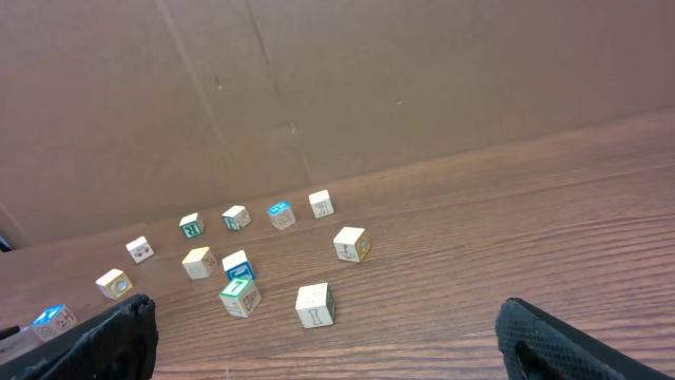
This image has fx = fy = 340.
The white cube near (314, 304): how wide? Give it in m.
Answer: 0.036 metres.
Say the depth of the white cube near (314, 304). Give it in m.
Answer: 0.325 metres.
